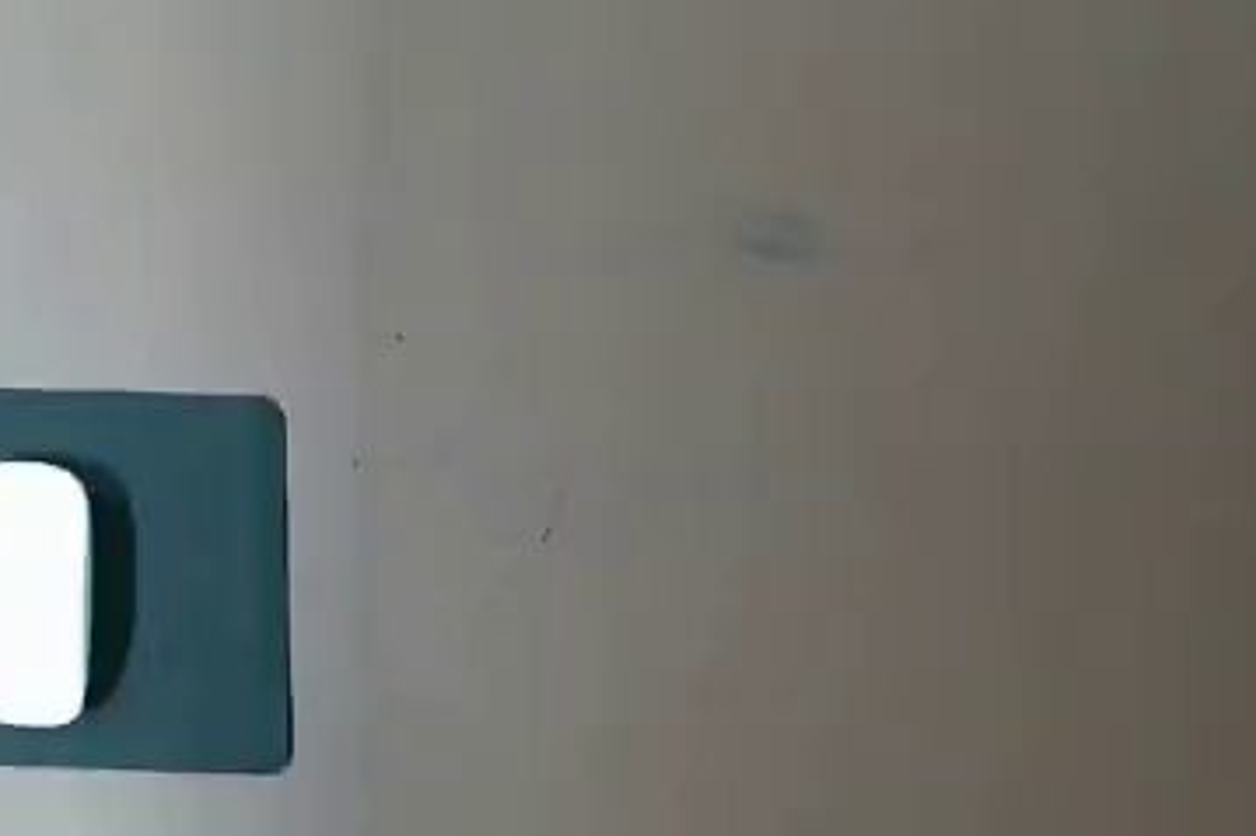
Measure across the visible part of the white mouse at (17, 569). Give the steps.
Physical size ≈ 11.0 cm
Endpoints: (17, 463), (17, 725)
Size in the image = 725 - 463 = 262 px
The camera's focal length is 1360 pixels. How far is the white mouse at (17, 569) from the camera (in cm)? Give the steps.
Depth = focal length × physical size / size in the image = 1360 × 11.0 / 262 = 57.1 cm
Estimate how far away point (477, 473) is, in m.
0.567
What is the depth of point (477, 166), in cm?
55.0
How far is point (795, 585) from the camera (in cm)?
57.1
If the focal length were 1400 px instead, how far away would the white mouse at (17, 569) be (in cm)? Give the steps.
Depth = focal length × physical size / size in the image = 1400 × 11.0 / 262 = 58.8 cm
